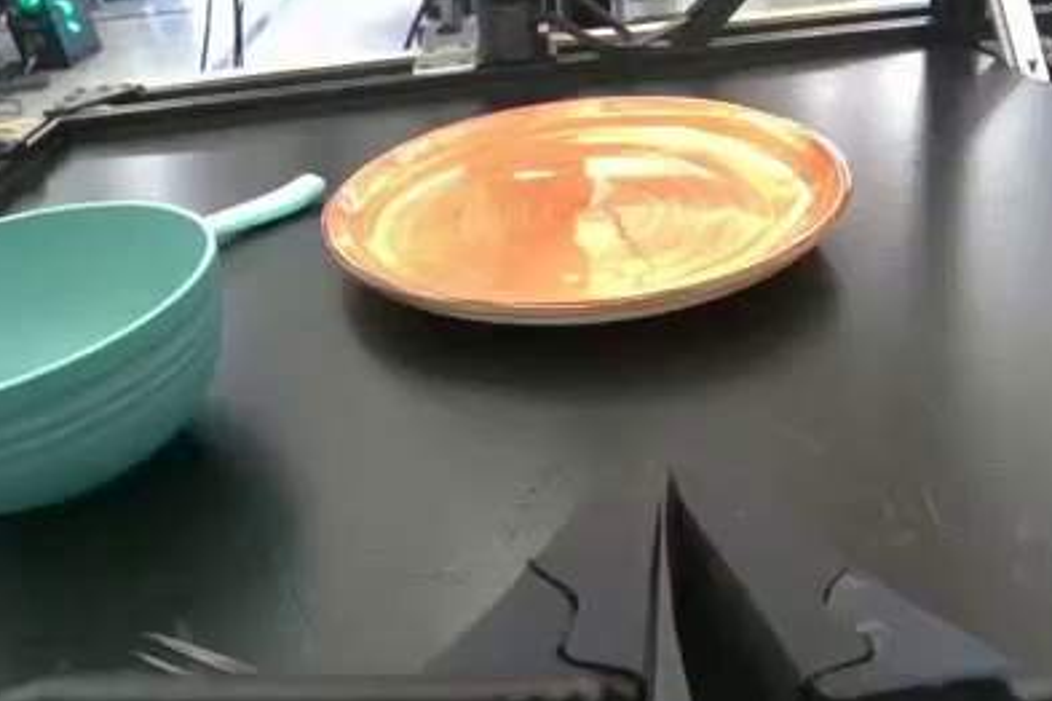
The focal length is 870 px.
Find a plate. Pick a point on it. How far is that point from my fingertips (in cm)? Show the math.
Where the fingertips would meet: pixel (665, 502), depth: about 11.0 cm
Plate: pixel (587, 210), depth: about 47.7 cm
Forward = object depth - fingertip depth = 47.7 - 11.0 = 36.7 cm
Right of the fingertips: about -0.9 cm
Down from the fingertips: about -9.6 cm
Distance = sqrt(forward^2 + right^2 + down^2) = sqrt(36.7^2 + (-0.9)^2 + (-9.6)^2) = 37.9 cm
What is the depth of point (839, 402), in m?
0.334
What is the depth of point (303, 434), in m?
0.345
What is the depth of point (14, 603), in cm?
28.2
